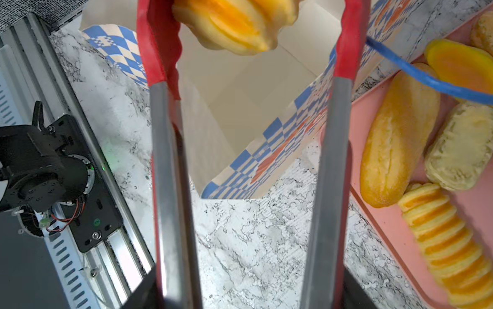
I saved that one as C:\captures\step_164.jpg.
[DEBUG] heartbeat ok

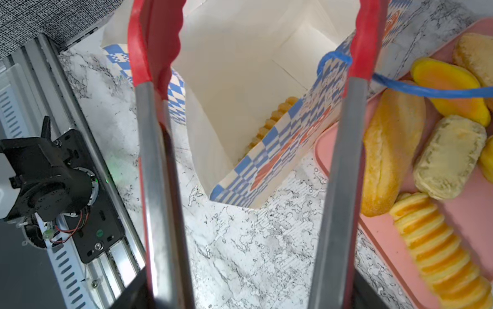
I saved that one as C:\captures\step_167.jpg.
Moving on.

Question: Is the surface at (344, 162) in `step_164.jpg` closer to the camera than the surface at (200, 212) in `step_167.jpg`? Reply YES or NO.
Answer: YES

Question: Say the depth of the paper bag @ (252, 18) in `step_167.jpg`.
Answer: 32.8 centimeters

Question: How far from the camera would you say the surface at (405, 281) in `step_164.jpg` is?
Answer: 38.9 centimeters

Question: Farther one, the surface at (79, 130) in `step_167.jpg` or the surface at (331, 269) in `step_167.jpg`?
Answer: The surface at (79, 130) in `step_167.jpg`

